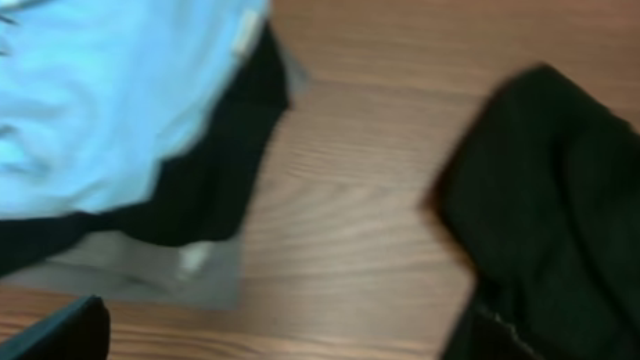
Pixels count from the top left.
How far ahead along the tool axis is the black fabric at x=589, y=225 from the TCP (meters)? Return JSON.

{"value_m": 0.238}

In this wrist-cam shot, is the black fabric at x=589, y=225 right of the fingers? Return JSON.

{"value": true}

